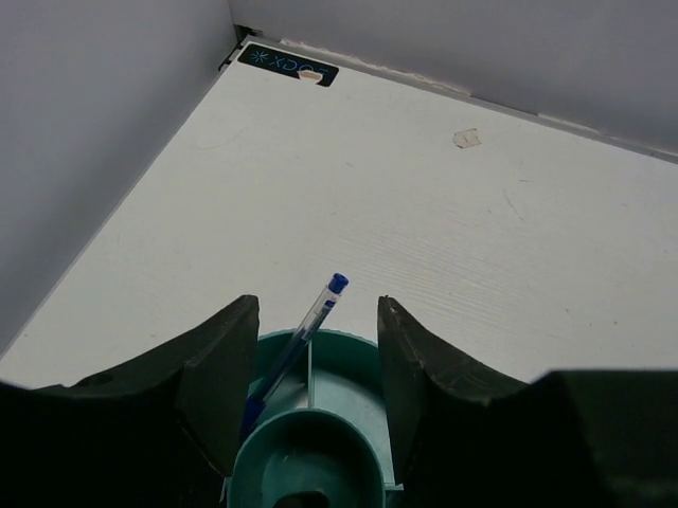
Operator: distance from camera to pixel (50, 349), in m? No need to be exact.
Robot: 0.30 m
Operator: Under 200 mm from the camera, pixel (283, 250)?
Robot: no
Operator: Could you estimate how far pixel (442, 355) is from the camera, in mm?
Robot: 90 mm
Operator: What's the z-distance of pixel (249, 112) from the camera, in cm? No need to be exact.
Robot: 42 cm
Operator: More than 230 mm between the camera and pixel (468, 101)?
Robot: yes
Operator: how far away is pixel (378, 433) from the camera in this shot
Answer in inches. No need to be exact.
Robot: 10 in
